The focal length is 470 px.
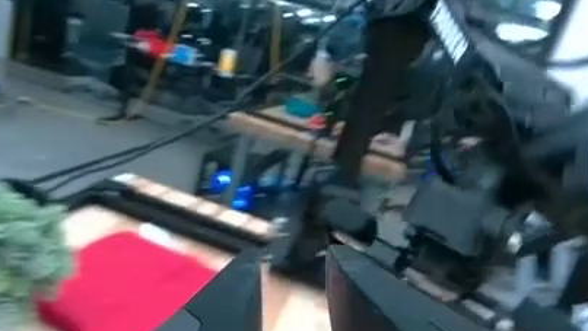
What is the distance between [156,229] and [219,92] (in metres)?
4.050

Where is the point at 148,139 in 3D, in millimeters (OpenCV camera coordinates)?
(-1393, -249, 4389)

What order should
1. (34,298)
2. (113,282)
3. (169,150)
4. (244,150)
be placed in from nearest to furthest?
1. (34,298)
2. (113,282)
3. (244,150)
4. (169,150)

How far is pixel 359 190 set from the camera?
66.5 centimetres

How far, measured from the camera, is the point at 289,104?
98.55 inches

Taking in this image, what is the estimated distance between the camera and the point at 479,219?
329mm

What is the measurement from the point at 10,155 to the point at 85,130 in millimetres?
1043

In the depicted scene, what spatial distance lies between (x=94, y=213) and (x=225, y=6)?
14.214ft

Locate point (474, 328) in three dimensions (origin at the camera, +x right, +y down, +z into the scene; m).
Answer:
(0.026, 0.023, 0.069)

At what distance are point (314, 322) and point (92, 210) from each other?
38.9cm

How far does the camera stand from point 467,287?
333 mm

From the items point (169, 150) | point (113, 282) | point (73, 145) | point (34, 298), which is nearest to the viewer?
point (34, 298)

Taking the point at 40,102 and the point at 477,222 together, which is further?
the point at 40,102

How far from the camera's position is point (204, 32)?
4.772 m

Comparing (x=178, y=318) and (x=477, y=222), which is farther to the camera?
(x=477, y=222)

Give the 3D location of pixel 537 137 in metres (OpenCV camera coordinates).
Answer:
(0.166, -0.019, 0.341)

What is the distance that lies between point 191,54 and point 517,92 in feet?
14.706

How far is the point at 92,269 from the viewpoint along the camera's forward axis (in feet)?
1.841

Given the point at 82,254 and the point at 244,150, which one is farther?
the point at 244,150

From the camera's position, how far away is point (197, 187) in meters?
2.696

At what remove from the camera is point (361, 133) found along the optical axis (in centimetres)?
64.3

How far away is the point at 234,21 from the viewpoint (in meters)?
4.724

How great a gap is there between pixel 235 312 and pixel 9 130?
4.136m
